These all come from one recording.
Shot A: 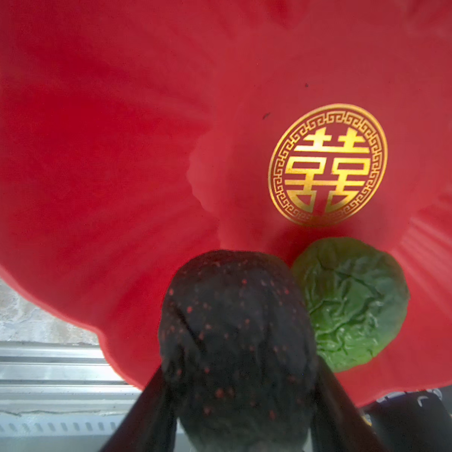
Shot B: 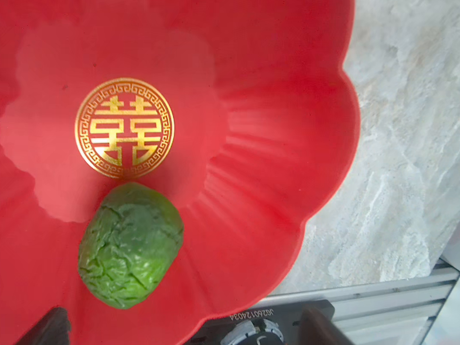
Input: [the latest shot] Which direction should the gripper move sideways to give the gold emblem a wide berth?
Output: right
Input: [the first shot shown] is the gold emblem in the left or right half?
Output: right
